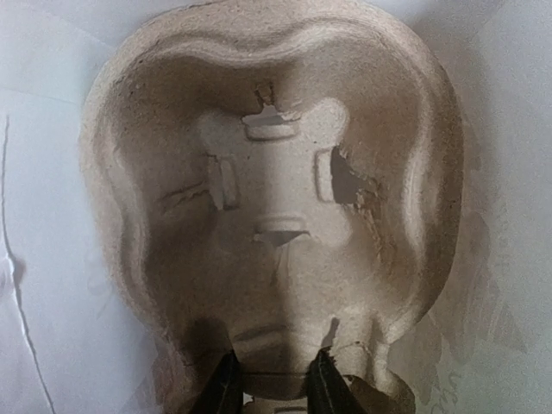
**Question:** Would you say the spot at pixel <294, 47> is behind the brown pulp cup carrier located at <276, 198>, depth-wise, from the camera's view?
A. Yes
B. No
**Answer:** B

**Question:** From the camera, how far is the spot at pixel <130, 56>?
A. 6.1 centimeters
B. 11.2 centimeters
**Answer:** A

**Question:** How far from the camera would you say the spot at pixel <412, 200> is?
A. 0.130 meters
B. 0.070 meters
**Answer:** B

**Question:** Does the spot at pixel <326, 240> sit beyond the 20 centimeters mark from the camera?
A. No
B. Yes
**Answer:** A

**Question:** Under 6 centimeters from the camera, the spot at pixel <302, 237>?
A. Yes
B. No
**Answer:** B

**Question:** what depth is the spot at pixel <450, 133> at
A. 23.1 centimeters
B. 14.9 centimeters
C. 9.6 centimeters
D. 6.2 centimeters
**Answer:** D

